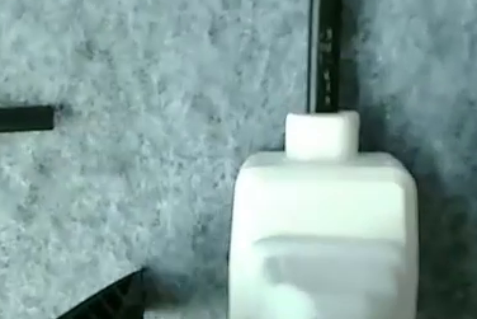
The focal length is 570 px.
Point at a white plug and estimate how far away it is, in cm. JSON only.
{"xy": [322, 254], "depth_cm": 8.9}
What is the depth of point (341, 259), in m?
0.09
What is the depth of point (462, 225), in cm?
10.2
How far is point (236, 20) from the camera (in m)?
0.10
